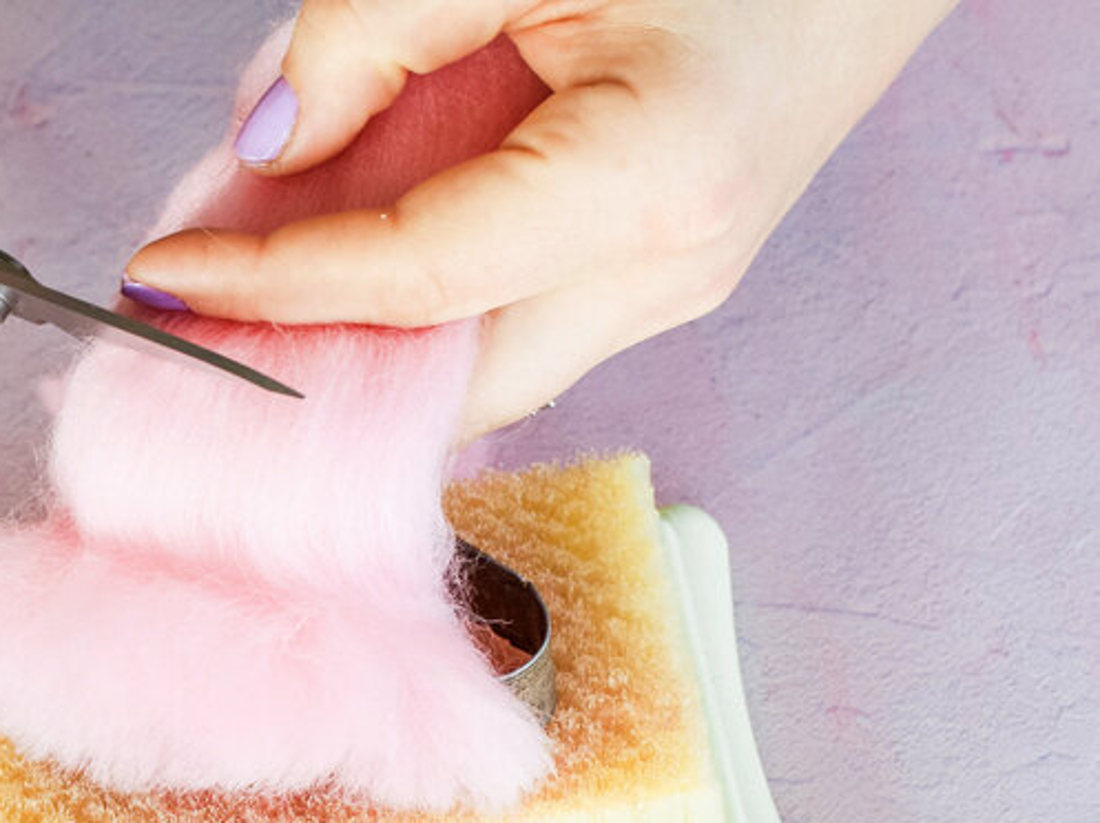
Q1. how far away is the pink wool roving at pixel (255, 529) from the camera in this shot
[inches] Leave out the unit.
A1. 18.1

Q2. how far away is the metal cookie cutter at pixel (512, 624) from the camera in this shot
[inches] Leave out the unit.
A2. 19.3

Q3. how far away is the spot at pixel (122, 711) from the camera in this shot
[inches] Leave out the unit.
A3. 18.6

